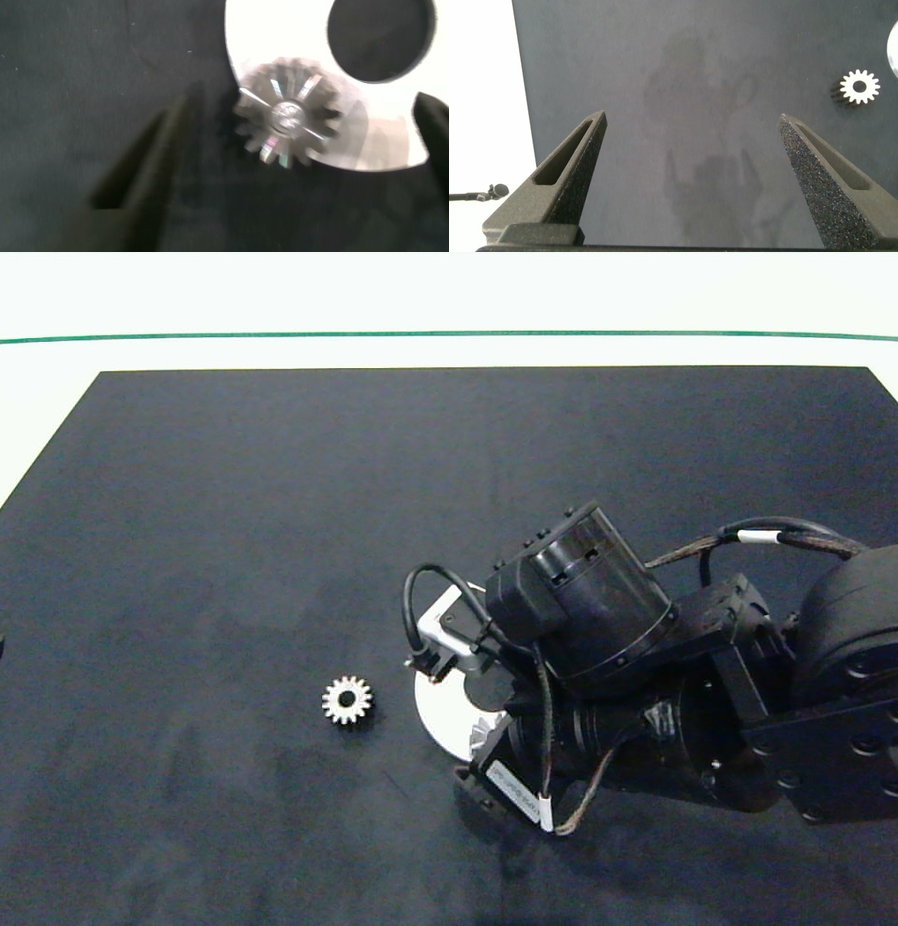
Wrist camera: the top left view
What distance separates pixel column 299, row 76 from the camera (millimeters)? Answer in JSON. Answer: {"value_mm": 128}
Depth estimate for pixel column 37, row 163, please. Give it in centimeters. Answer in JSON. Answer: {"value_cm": 19.3}
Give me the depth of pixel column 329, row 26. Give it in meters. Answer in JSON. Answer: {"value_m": 0.145}
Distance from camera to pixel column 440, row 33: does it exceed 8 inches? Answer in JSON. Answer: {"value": false}
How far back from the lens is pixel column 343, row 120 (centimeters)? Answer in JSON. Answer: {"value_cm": 15.2}
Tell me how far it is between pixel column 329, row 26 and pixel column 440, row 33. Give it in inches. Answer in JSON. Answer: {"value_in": 1.9}
